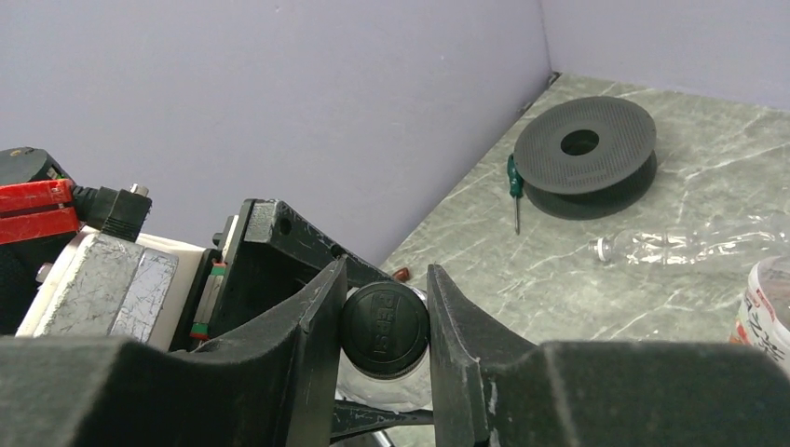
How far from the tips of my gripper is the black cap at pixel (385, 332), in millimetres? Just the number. 30
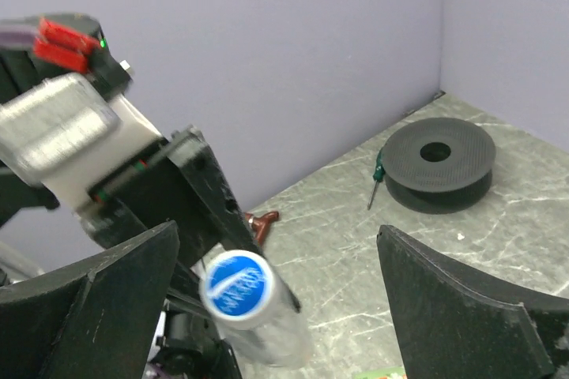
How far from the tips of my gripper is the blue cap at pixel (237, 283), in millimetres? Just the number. 27
